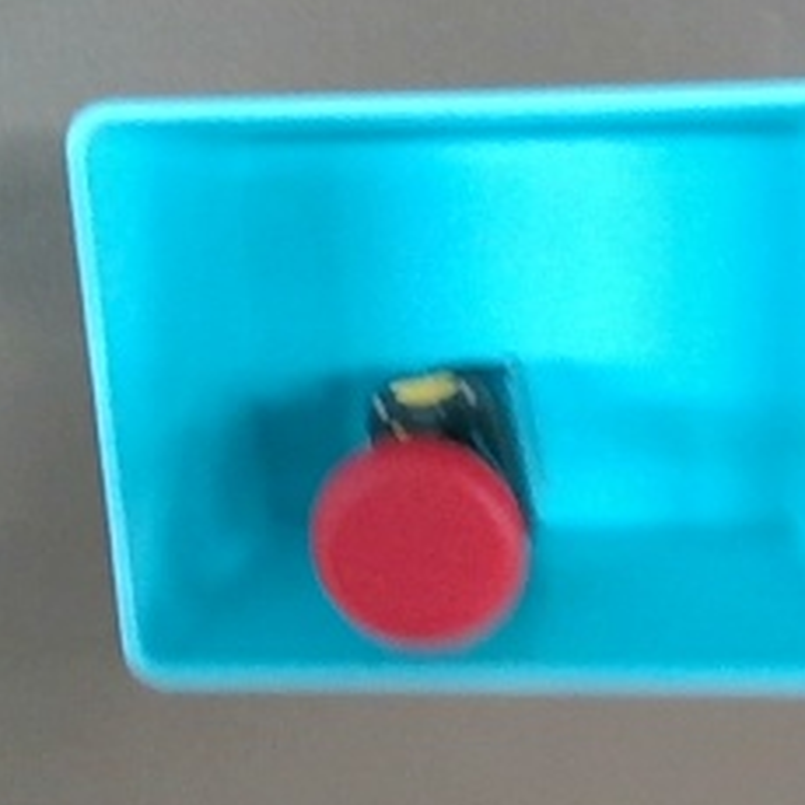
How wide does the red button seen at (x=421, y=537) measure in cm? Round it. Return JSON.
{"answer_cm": 4}
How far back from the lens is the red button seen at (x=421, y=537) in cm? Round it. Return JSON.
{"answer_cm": 24}
